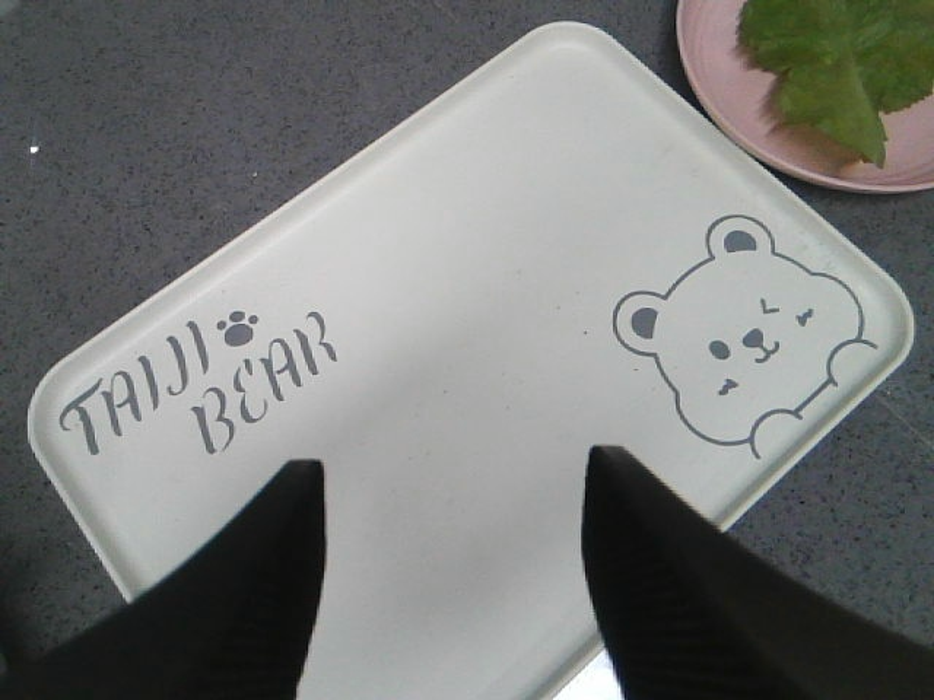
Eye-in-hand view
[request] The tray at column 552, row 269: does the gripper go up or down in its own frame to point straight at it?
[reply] down
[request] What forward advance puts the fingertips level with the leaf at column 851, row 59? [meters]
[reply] 0.318
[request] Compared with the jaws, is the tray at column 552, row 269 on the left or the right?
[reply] right
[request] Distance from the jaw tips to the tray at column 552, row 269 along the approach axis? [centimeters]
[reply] 26.4
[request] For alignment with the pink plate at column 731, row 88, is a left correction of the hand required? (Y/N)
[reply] N.
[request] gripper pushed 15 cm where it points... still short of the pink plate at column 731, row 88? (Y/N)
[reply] Y.
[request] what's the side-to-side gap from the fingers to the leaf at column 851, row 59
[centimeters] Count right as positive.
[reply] 22.6
